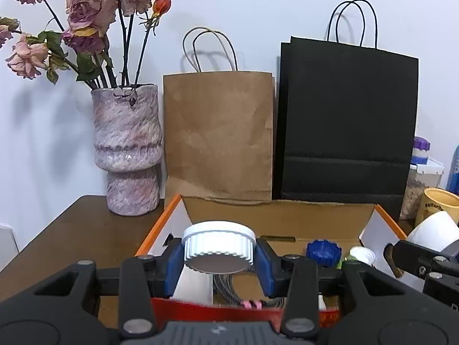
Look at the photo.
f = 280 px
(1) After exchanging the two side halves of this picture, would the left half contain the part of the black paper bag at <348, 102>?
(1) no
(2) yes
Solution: (2) yes
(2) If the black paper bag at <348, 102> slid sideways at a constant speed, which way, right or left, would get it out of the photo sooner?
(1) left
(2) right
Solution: (2) right
